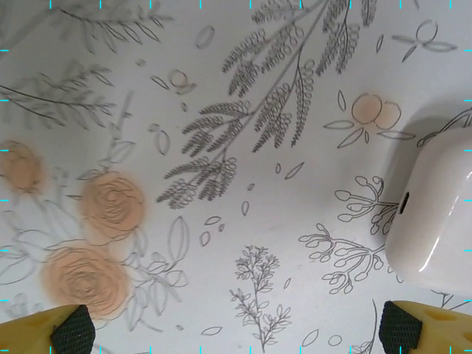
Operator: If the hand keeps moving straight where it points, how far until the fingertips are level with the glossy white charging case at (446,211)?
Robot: about 2.3cm
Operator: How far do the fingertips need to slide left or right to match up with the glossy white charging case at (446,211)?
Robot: 6.9cm right
